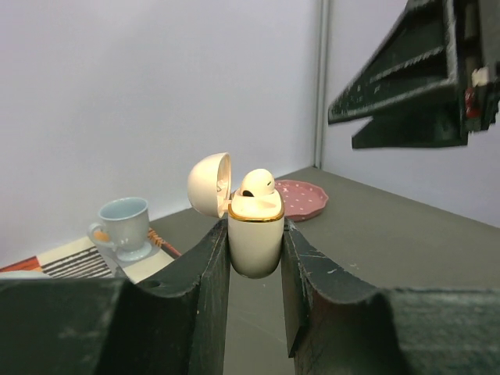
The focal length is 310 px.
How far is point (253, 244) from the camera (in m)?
0.113
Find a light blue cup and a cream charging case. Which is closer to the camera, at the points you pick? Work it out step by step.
Light blue cup: at (134, 220), depth ≈ 52.5 cm
Cream charging case: at (255, 218), depth ≈ 11.1 cm
Depths: 11.1 < 52.5
Closer: cream charging case
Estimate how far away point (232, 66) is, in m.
0.748
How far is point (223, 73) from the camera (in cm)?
73.9
